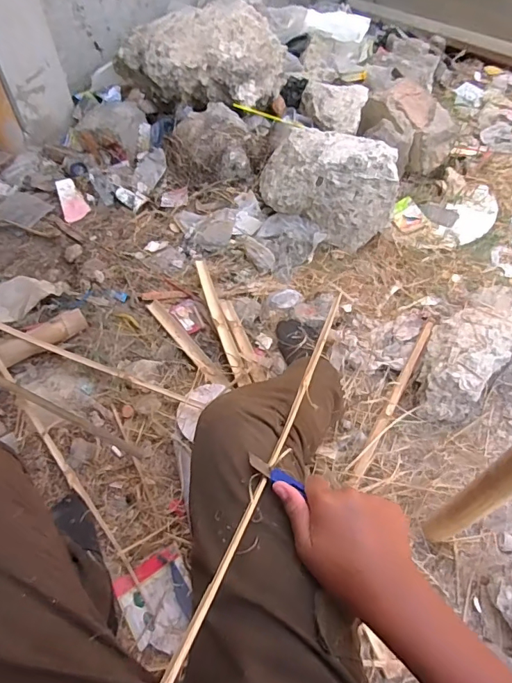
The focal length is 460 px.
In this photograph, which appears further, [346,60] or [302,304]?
[346,60]

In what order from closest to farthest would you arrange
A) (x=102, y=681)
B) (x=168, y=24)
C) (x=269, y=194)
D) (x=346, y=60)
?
(x=102, y=681) → (x=269, y=194) → (x=168, y=24) → (x=346, y=60)

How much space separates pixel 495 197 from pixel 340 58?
0.732 m

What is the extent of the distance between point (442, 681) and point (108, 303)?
932mm

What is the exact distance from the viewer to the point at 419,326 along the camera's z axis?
3.428 ft

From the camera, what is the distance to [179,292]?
3.617 ft

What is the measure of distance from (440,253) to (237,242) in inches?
20.56

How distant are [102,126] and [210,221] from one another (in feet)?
1.504

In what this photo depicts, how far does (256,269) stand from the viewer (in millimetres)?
1152

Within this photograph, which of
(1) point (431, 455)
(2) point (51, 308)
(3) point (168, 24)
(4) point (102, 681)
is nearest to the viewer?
(4) point (102, 681)

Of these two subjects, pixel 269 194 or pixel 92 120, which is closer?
pixel 269 194

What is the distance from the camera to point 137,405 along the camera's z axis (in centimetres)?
90.5

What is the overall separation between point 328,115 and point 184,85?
0.413m

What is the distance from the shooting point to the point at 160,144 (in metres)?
1.373

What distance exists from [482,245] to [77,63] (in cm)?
129.7

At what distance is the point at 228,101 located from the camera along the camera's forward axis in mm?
1314

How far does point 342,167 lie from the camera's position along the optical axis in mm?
1066

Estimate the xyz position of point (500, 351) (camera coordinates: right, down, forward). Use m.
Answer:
(0.481, 0.020, 0.903)

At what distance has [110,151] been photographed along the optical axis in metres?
1.373

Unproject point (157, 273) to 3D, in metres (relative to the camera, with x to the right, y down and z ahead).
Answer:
(-0.242, -0.166, 1.133)

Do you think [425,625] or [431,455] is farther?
[431,455]

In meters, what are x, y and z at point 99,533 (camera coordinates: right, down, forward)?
(-0.266, 0.326, 0.772)

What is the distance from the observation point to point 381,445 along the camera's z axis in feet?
2.909
